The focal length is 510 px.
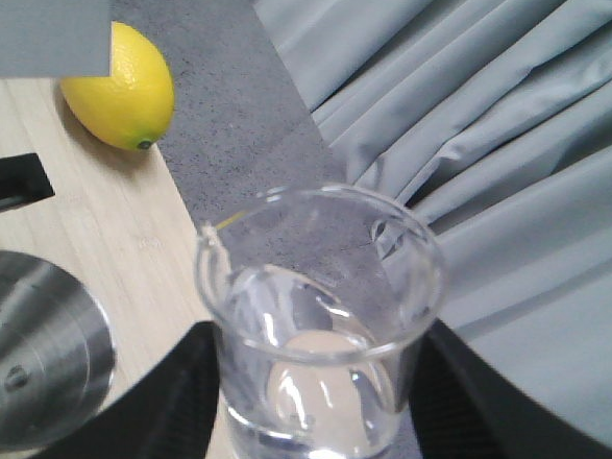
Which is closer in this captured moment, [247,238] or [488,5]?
[247,238]

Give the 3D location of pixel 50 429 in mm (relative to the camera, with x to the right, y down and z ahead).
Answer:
(-67, 52, 138)

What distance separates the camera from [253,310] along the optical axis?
116 millimetres

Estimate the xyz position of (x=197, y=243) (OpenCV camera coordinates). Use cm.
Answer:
(-7.5, 1.0, 35.5)

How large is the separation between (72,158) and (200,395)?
0.258 meters

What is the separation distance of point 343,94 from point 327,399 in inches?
24.26

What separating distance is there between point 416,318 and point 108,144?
0.285m

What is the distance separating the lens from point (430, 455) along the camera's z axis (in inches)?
4.06

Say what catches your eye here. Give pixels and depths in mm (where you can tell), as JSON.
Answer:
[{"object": "yellow lemon", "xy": [121, 88], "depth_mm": 296}, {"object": "clear glass beaker", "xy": [321, 334]}, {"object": "grey curtain", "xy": [504, 135], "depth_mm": 548}]

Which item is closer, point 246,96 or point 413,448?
point 413,448

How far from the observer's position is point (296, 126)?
0.638m

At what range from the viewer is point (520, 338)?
23.50 inches

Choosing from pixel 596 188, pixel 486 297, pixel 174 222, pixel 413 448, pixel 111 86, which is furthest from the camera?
pixel 486 297

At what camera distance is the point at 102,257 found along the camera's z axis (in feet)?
0.967

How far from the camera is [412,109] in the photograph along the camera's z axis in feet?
2.031

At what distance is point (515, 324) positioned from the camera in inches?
23.80

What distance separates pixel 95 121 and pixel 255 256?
0.234 metres

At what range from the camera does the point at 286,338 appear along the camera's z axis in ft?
0.410
